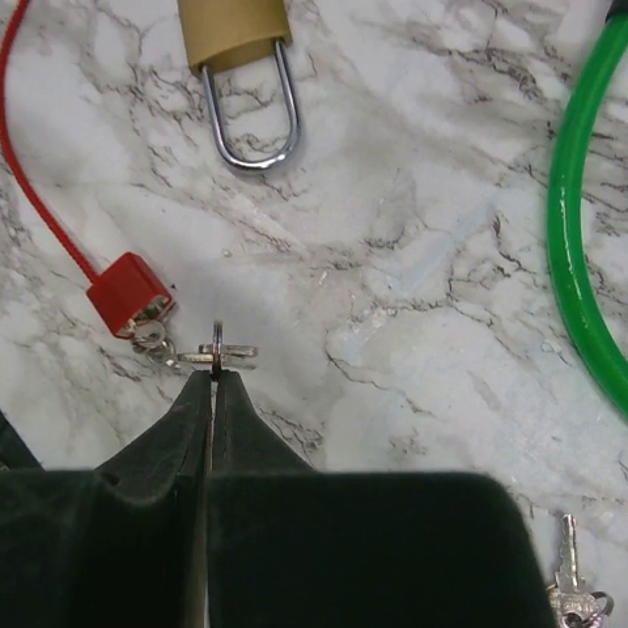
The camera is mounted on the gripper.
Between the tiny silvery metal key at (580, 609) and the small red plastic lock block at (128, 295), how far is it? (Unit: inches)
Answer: Around 9.2 in.
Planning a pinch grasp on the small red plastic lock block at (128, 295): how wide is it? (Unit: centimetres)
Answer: About 3.4 cm, judging by the image.
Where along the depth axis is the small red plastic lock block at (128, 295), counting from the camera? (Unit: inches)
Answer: The camera is 10.0 in from the small red plastic lock block at (128, 295).
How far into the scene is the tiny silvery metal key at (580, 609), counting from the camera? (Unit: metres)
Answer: It's 0.199 m away.
